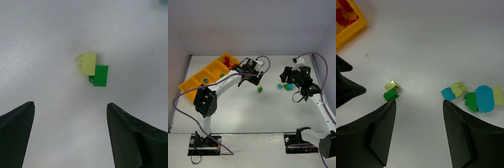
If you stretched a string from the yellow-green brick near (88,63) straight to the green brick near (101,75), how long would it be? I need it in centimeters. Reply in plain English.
Somewhere around 2.6 cm.
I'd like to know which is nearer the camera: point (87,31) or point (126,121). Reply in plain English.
Point (126,121).
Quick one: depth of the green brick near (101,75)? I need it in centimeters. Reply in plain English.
23.2 cm from the camera.
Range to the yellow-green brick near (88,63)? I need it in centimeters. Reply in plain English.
Depth: 22.8 cm.
